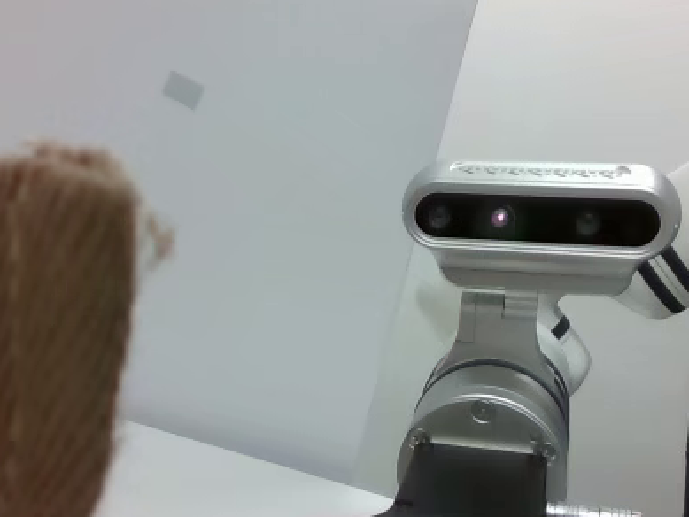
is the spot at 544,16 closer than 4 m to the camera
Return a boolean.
true

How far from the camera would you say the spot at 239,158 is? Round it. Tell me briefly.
Its depth is about 0.8 m.

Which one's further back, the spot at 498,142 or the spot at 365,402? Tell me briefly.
The spot at 498,142.

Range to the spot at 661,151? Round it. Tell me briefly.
The camera is 1.7 m from the spot at 661,151.

